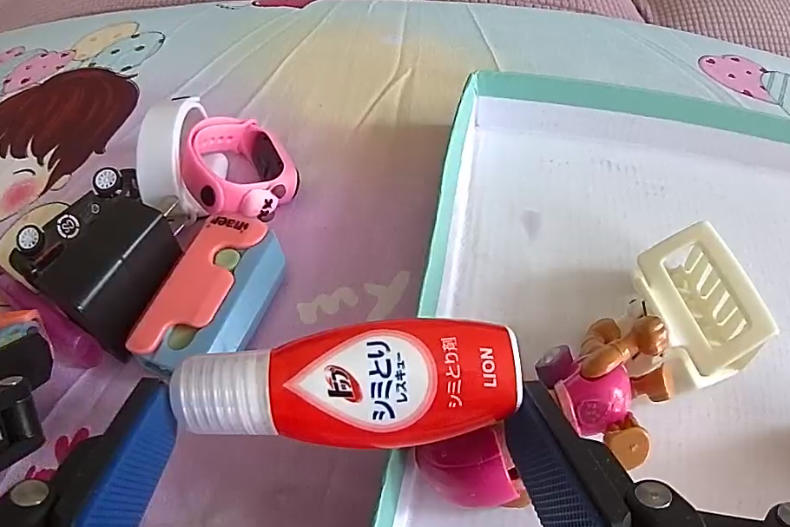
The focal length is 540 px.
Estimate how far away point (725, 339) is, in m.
0.134
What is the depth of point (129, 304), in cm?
18.8
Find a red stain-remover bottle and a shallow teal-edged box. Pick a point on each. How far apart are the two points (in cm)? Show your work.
Red stain-remover bottle: pixel (400, 383), depth ≈ 10.4 cm
Shallow teal-edged box: pixel (766, 121), depth ≈ 19.2 cm
Gap in the image plane ≈ 21.5 cm
Depth gap = 19.2 − 10.4 = 8.8 cm
Straight-line distance = √(gap in the image plane² + depth gap²) = √(21.5² + 8.8²) = 23.2 cm
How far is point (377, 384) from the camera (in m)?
0.104
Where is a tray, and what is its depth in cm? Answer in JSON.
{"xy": [564, 180], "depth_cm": 21.8}
